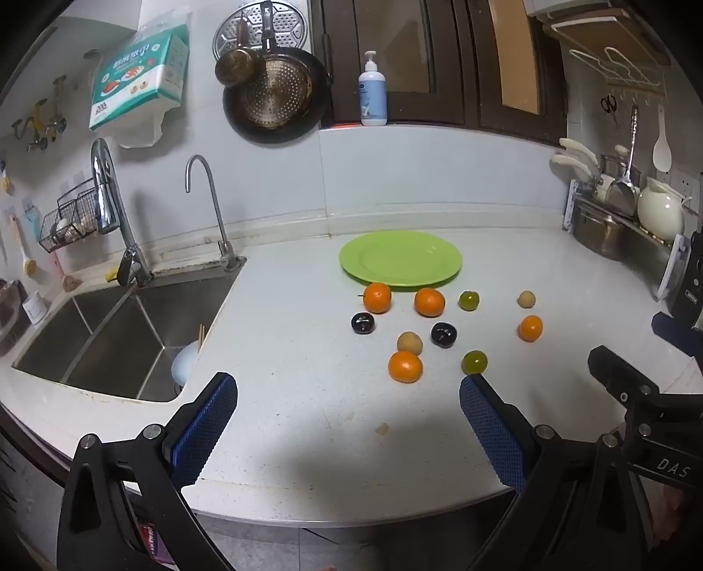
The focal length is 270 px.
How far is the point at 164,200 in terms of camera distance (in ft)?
1.74

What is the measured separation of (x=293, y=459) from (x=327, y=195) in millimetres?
526

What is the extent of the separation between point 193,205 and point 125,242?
19.8 centimetres

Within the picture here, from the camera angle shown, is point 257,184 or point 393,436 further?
point 257,184

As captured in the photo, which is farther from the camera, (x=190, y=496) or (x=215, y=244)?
(x=215, y=244)

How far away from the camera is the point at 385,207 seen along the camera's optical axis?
1.960ft

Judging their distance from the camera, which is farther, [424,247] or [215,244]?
[215,244]

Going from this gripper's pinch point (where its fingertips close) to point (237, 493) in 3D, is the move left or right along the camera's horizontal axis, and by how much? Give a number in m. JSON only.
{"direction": "left", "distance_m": 0.092}

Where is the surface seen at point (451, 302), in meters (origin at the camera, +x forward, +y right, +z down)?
(0.368, 0.148, 0.006)

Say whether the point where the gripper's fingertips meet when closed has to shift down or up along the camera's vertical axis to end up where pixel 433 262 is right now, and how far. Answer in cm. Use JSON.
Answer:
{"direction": "up", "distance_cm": 9.8}

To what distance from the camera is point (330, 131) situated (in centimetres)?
49.1

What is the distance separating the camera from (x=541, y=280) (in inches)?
15.82

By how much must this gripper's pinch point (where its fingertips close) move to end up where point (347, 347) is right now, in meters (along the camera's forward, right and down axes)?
(0.182, -0.001, 0.023)

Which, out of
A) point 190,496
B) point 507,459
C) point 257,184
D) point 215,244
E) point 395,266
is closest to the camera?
point 507,459

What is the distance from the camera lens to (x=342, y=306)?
1.248 ft

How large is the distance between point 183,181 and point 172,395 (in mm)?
501

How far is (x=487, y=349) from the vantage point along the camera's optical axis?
286 mm

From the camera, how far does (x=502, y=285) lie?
396 millimetres

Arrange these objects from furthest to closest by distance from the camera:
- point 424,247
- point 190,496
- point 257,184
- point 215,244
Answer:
point 215,244 → point 257,184 → point 424,247 → point 190,496

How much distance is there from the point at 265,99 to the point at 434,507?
0.65 metres

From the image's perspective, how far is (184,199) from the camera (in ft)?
1.77

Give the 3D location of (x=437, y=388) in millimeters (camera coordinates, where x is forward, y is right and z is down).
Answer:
(251, 90, 91)

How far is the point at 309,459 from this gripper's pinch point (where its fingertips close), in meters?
0.13

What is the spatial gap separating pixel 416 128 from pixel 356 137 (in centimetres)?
13.5

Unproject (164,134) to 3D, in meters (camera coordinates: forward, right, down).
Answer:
(0.437, -0.432, -0.385)

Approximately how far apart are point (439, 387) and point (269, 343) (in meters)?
0.21

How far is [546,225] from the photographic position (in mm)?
615
